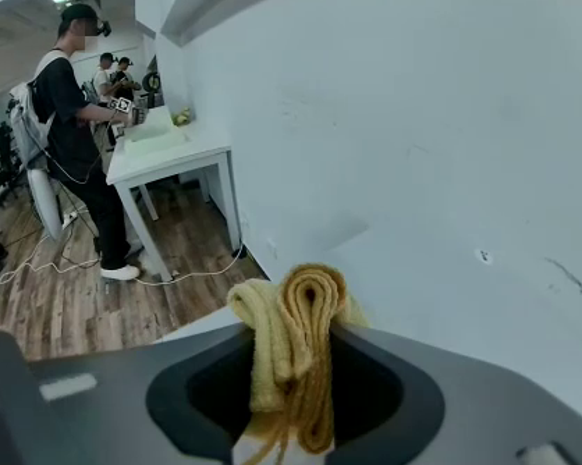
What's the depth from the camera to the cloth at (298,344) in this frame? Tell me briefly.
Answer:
The cloth at (298,344) sits about 0.083 metres away.
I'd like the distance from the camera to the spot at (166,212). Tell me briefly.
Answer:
Somewhere near 1.891 metres.
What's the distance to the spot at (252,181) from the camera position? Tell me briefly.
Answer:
Maybe 0.945 metres.
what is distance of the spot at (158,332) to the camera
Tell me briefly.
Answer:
1.082 metres, roughly.
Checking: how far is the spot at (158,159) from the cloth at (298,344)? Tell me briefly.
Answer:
~1.135 metres
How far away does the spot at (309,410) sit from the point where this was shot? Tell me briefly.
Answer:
That's 0.078 metres.
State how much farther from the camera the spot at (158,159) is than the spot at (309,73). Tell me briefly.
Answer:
By about 0.489 metres.
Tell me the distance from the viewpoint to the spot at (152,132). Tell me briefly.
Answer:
It's about 1.128 metres away.
